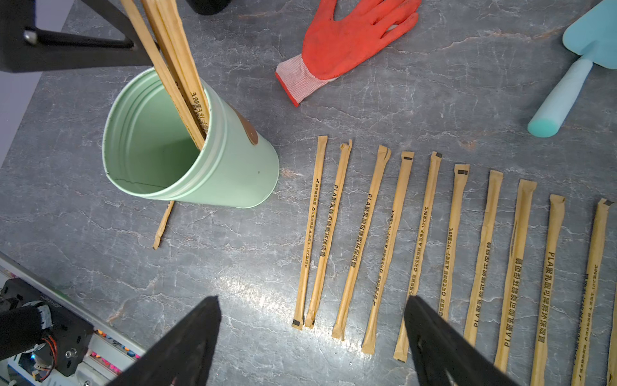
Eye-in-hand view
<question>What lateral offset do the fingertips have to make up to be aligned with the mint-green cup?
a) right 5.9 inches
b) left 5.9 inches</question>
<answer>b</answer>
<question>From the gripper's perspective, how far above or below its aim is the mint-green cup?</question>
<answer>Up 0.4 inches</answer>
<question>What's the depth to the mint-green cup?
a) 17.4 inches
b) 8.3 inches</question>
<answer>b</answer>
